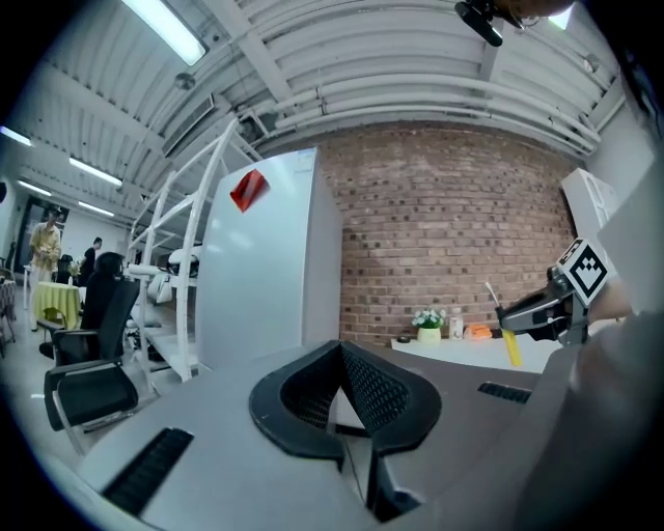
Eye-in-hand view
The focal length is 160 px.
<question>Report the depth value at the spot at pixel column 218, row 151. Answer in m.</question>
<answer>~0.61 meters</answer>
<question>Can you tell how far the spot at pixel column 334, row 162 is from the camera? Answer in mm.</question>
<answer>~1165 millimeters</answer>
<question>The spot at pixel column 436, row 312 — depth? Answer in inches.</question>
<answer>~29 inches</answer>
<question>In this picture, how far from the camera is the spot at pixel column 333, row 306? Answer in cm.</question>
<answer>~75 centimeters</answer>
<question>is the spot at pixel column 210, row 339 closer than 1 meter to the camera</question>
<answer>yes</answer>
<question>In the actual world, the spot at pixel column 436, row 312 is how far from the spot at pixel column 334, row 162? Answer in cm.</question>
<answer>~131 centimeters</answer>
